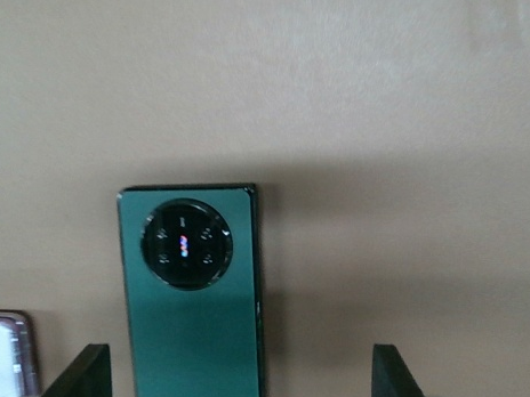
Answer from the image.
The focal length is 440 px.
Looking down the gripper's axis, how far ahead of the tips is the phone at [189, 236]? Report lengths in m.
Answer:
About 0.057 meters.
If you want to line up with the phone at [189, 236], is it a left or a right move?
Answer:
Left.
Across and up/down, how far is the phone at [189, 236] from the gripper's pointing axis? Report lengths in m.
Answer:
Left by 0.030 meters, then up by 0.033 meters.
